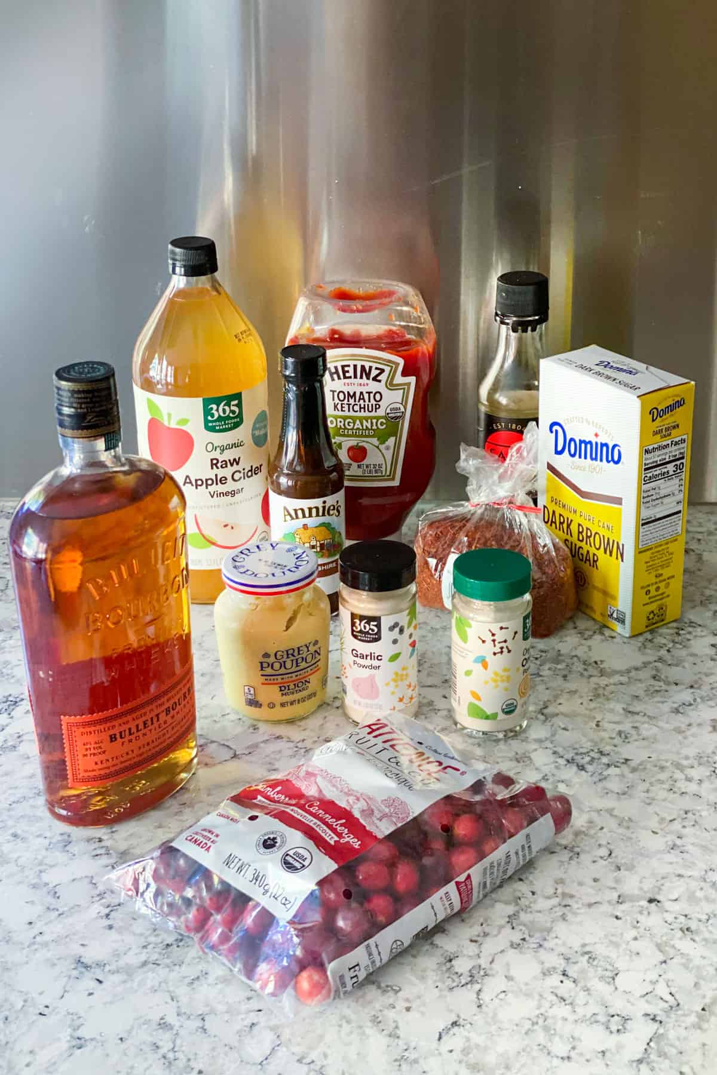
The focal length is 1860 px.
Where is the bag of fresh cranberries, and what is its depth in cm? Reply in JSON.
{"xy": [344, 860], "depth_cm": 96.8}
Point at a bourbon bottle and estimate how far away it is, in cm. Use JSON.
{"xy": [103, 614], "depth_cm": 103.6}
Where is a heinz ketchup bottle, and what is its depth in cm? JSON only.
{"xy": [375, 393], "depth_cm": 128.9}
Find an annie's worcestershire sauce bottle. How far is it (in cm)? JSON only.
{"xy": [308, 469], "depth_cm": 121.3}
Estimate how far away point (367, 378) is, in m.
1.284
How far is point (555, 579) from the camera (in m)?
1.220
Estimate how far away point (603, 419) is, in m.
1.189
